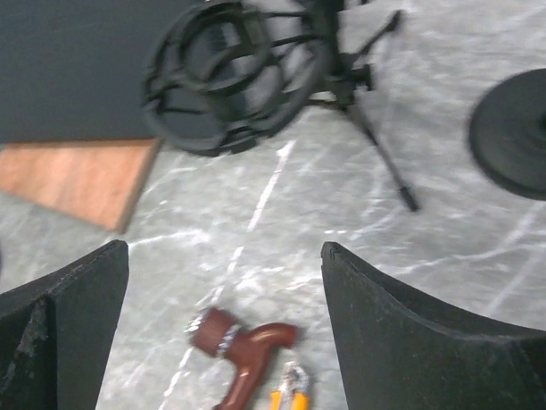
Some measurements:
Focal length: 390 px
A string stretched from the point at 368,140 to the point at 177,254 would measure 21.0 centimeters.
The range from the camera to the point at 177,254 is 37.7 centimeters.
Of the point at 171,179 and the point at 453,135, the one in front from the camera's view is the point at 453,135.
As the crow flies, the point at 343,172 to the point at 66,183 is 30.6 centimeters.
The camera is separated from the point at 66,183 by 42.1 centimeters.
